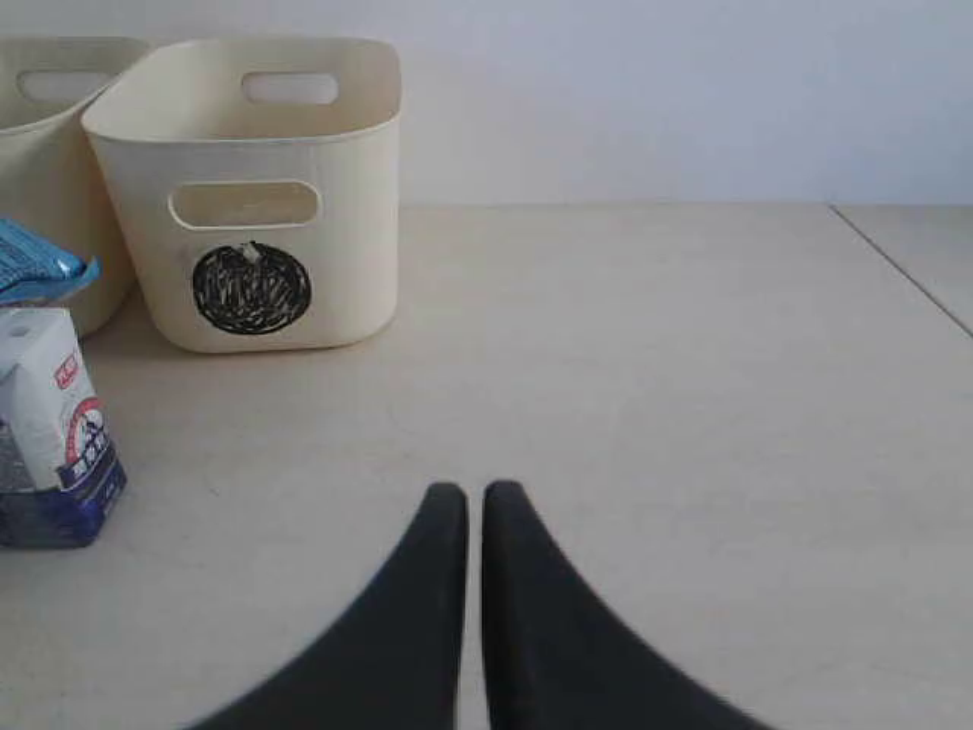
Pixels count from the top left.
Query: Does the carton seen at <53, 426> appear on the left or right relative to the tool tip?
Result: left
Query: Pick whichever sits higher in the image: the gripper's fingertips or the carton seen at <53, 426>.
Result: the carton seen at <53, 426>
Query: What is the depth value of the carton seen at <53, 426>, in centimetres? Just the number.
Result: 31.7
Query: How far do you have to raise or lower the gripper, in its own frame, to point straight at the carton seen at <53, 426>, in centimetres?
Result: 7.5 down
